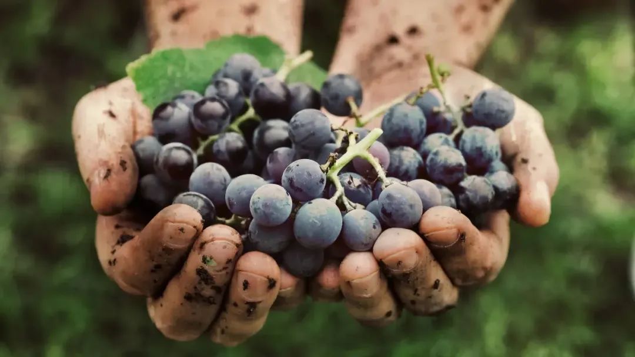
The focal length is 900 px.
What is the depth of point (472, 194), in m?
0.335
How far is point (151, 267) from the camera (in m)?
0.320
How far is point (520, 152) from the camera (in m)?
0.363
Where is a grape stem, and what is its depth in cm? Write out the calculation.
Position in the image: (348, 158)
Endpoints: (333, 201), (375, 128)
Span in pixels = sqrt((375 - 333)^2 + (201 - 128)^2) = 84 px
Physical span ≈ 3.0 cm
Distance from the camera = focal length * physical span / span in pixels = 900 * 3.0 / 84 = 32.1 cm
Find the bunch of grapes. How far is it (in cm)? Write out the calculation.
Position in the image: (320, 164)
Endpoints: (136, 155), (507, 167)
Span in pixels = sqrt((507 - 136)^2 + (167 - 155)^2) = 371 px
Physical span ≈ 13.9 cm
Distance from the camera = focal length * physical span / span in pixels = 900 * 13.9 / 371 = 33.7 cm
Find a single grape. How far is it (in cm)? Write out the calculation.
Position in the image: (317, 224)
Endpoints: (304, 246), (331, 201)
Span in pixels = sqrt((331 - 304)^2 + (246 - 201)^2) = 52 px
Physical span ≈ 1.8 cm
Distance from the camera = focal length * physical span / span in pixels = 900 * 1.8 / 52 = 31.2 cm
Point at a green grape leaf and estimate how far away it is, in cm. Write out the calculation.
Position in the image: (204, 63)
Endpoints: (129, 74), (322, 69)
Span in pixels = sqrt((322 - 129)^2 + (74 - 69)^2) = 193 px
Physical span ≈ 8.1 cm
Distance from the camera = focal length * physical span / span in pixels = 900 * 8.1 / 193 = 37.8 cm
